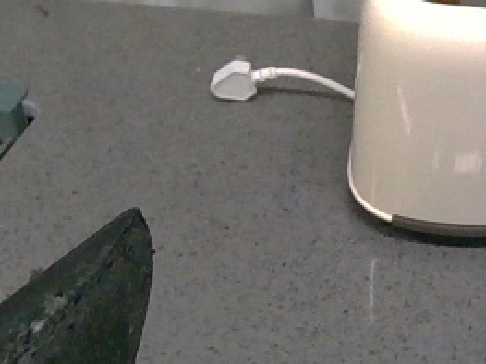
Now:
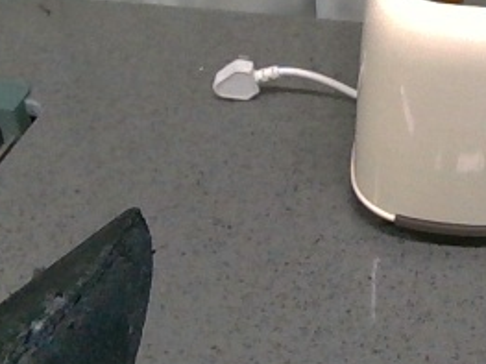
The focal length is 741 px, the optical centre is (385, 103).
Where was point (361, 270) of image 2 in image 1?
[358, 271]
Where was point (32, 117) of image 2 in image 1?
[29, 118]
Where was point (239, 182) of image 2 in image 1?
[236, 182]
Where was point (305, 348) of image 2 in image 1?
[303, 349]
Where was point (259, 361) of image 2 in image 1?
[256, 362]
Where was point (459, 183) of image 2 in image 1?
[456, 184]
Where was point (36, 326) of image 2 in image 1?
on the gripper
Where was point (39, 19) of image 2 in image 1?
[37, 20]
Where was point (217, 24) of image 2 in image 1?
[214, 25]
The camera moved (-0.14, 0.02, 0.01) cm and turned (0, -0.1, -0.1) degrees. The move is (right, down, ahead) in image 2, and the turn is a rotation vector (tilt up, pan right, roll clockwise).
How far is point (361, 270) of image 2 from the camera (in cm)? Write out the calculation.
Match in image 1: (358, 271)
Lens distortion: small
Without the rotation = (358, 271) rotated by (0, 0.1, 0.1) degrees = (359, 271)
Shift in x = 359 − 361 = -2 px, too small to triangulate
Depth ≈ 46.4 cm
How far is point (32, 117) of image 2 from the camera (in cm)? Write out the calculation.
Match in image 1: (29, 118)
Lens distortion: small
Without the rotation = (29, 118) rotated by (0, 0.1, 0.1) degrees = (31, 117)
Shift in x = 31 − 32 = -1 px, too small to triangulate
Depth ≈ 60.6 cm
